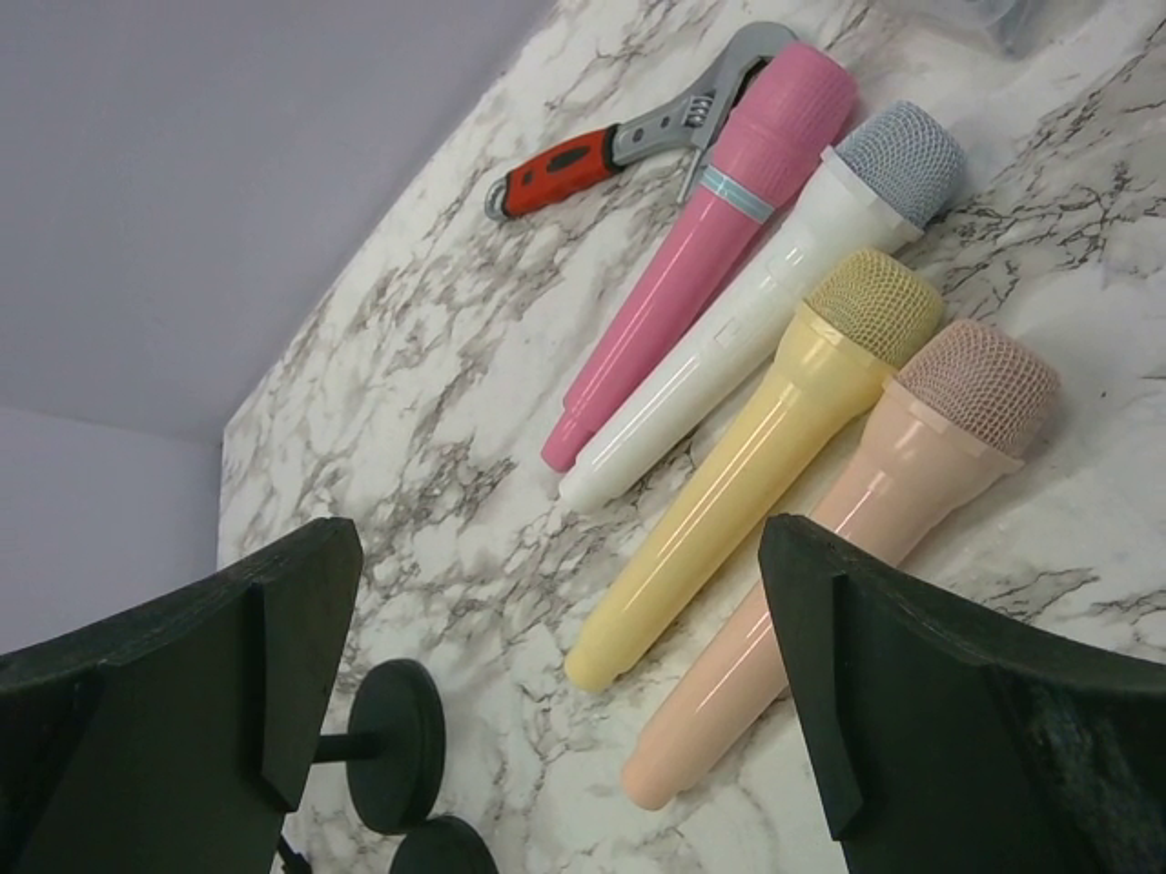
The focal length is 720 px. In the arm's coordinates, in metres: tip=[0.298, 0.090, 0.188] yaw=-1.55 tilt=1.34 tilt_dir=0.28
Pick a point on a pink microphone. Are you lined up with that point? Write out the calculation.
Pink microphone: at (953, 423)
Where the gripper would land if it went straight down: (918, 603)
Gap right in the picture ~ 0.039 m
Gap up in the picture ~ 0.047 m
Picture right, in the arm's axes = (cos(yaw), sin(yaw)) = (cos(-1.55), sin(-1.55)) = (0.021, -1.000)
Picture up, in the arm's axes = (-sin(yaw), cos(yaw)) = (1.000, 0.021)
Move = gap right * picture right + gap up * picture up = 0.039 * (0.021, -1.000) + 0.047 * (1.000, 0.021) = (0.048, -0.038) m
New position = tip + move = (0.298, 0.090) + (0.048, -0.038) = (0.346, 0.052) m
Distance to move = sqrt(0.048**2 + (-0.038)**2) = 0.061 m
Lined up (within 0.02 m)? 0.061 >= 0.02, so no
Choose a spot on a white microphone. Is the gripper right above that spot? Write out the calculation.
White microphone: at (871, 195)
Where the gripper would land if it went straight down: (918, 603)
Gap right in the picture ~ 0.027 m (measured in the arm's xy plane; from this camera angle, the point appears left of the landing spot)
Gap up in the picture ~ 0.138 m
Picture right, in the arm's axes = (cos(yaw), sin(yaw)) = (cos(-1.55), sin(-1.55)) = (0.021, -1.000)
Picture up, in the arm's axes = (-sin(yaw), cos(yaw)) = (1.000, 0.021)
Move = gap right * picture right + gap up * picture up = 0.027 * (0.021, -1.000) + 0.138 * (1.000, 0.021) = (0.139, -0.024) m
New position = tip + move = (0.298, 0.090) + (0.139, -0.024) = (0.437, 0.066) m
Distance to move = sqrt(0.139**2 + (-0.024)**2) = 0.141 m
Lined up (within 0.02 m)? 0.141 >= 0.02, so no
